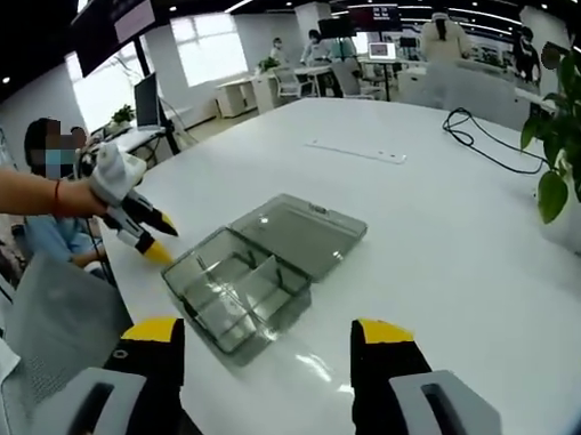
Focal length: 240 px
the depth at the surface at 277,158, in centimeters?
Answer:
60.7 cm.
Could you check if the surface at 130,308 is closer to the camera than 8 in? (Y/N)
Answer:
N.
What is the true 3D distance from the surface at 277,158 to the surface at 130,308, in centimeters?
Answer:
48.1 cm.
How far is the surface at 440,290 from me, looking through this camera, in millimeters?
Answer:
240 mm.
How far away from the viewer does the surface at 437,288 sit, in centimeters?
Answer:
24.4 cm.
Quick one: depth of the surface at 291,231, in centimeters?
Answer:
33.7 cm.
